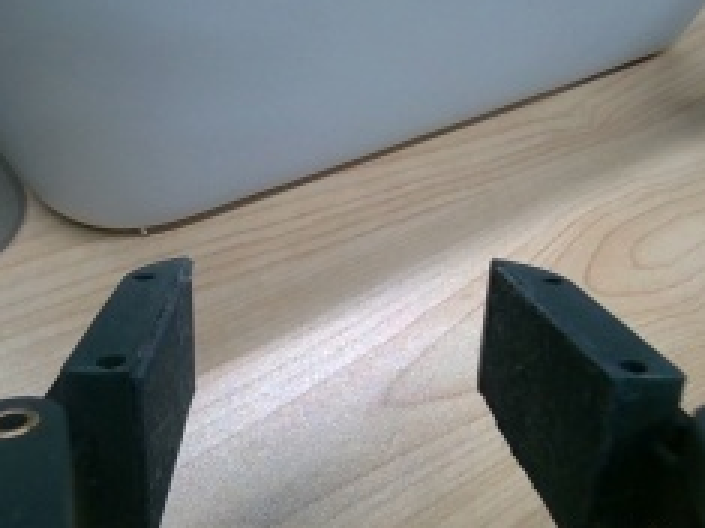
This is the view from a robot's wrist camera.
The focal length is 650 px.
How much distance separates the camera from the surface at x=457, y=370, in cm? 16 cm
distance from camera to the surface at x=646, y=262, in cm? 20 cm
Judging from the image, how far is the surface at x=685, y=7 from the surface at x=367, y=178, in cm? 17 cm
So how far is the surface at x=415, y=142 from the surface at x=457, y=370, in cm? 9 cm
